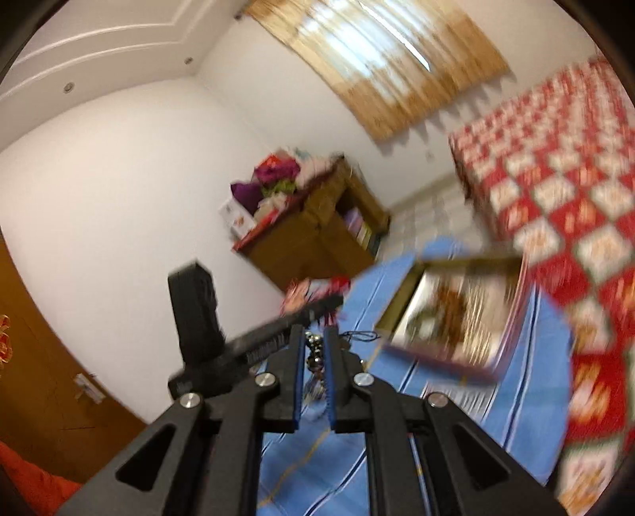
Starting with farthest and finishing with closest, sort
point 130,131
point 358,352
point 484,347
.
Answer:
point 130,131
point 358,352
point 484,347

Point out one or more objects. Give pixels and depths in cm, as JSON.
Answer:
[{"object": "tin box", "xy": [457, 318], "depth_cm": 25.8}]

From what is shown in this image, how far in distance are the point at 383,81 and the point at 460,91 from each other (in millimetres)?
649

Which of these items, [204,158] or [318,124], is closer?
[204,158]

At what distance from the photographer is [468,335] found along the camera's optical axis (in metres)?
0.242

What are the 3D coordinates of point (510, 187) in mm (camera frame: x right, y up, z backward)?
(436, 182, -372)

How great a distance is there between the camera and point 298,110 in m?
1.903

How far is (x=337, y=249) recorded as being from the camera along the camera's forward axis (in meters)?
1.418

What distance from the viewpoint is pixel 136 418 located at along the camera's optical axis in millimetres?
699

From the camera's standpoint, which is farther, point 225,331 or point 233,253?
point 233,253

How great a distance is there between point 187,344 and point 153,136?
1939 mm

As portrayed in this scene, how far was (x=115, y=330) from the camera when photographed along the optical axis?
897 millimetres

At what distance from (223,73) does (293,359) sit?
9.420ft

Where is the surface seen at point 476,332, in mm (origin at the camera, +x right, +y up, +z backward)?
(201, -74, -237)

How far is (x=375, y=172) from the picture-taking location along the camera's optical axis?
6.817 feet

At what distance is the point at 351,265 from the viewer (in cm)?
146.6

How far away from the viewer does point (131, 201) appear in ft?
3.724

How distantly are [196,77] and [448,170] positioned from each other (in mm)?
2812
